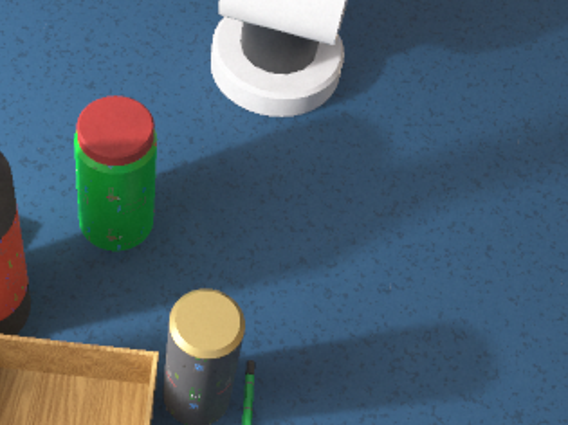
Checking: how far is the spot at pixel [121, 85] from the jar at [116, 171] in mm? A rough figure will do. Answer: 226
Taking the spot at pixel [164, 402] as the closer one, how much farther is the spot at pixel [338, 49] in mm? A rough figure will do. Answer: 185
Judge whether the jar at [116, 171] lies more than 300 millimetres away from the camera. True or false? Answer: true
